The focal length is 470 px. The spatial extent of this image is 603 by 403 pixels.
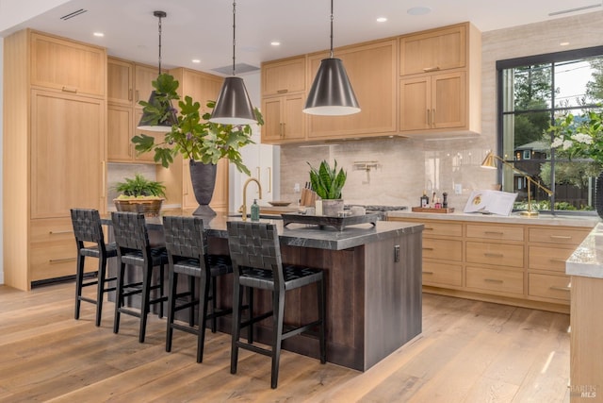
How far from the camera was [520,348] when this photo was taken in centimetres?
318

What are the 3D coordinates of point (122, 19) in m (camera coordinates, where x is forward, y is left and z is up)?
(4.64, 1.79, 1.81)

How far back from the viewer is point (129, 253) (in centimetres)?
361

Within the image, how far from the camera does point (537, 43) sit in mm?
4672

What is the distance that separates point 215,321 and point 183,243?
0.80 m

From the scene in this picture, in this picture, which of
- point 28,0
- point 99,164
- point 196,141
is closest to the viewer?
point 196,141

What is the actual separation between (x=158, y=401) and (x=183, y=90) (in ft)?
16.4

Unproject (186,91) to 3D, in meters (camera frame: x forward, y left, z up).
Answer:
(6.59, 1.64, 1.56)

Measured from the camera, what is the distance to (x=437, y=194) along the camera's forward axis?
205 inches

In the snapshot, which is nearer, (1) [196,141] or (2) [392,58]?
(1) [196,141]

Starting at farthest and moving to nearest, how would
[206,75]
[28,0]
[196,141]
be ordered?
[206,75]
[28,0]
[196,141]

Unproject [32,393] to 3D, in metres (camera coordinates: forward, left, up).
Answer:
(2.49, 1.44, -1.02)

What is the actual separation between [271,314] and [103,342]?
1349mm

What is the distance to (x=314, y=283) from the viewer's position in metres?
2.99

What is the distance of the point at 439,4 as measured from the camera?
13.7 feet

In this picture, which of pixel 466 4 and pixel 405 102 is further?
pixel 405 102

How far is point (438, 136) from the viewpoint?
515cm

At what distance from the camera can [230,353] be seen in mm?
3062

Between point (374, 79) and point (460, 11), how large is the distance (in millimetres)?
1176

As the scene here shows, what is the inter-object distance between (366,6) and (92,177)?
358 centimetres

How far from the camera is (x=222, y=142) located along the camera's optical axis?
3932mm

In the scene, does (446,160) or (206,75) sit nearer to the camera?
(446,160)

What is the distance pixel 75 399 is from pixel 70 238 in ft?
10.7
